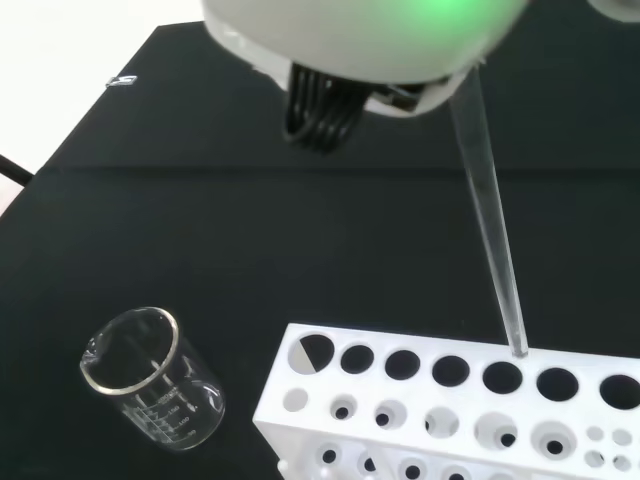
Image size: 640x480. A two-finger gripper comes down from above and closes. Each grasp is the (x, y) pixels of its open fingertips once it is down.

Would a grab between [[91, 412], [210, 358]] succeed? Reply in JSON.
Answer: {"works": true}

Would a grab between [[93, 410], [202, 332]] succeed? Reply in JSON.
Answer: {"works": true}

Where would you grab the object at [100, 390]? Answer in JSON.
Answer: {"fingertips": [[93, 411], [196, 325]]}

